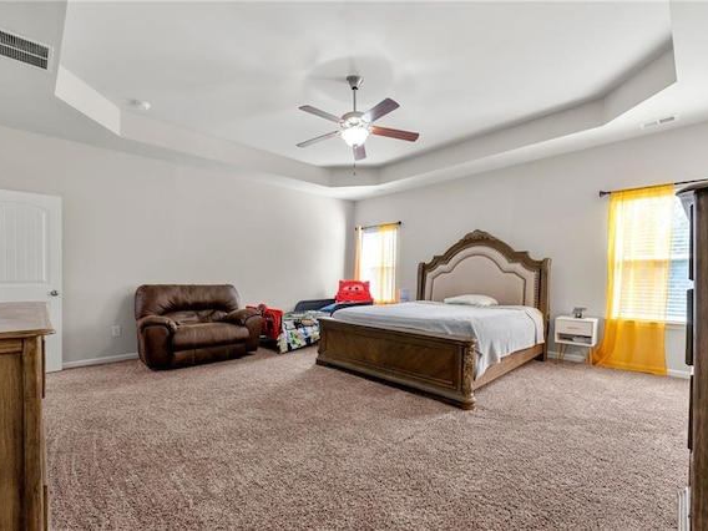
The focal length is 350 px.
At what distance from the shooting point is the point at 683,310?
3871 mm

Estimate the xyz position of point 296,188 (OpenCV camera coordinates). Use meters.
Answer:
(-1.06, -1.39, 6.29)

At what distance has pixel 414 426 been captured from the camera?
98.4 inches

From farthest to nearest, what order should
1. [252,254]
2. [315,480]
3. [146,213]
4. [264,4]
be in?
[252,254]
[146,213]
[264,4]
[315,480]

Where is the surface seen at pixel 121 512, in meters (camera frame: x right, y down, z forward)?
(-1.06, 1.12, 1.55)

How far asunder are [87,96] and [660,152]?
6.16 metres

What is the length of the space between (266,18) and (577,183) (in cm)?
415

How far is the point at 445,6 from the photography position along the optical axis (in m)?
2.44

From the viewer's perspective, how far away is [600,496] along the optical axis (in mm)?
1751

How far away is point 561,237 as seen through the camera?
4.69 metres

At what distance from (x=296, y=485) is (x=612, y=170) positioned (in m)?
4.84

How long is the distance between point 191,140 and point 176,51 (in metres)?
1.80

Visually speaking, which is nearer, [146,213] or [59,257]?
[59,257]

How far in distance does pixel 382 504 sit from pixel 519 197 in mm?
4599

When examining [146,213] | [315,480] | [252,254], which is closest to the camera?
[315,480]

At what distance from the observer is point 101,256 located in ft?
13.9

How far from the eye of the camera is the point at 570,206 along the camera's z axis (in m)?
4.63

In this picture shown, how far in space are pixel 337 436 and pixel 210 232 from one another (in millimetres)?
3959

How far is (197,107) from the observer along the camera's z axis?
3892 millimetres

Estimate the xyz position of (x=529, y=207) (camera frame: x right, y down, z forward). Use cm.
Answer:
(246, -82, 497)

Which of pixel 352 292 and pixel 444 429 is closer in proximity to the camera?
pixel 444 429

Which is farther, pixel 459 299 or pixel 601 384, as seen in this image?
pixel 459 299

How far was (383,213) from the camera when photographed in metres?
6.95
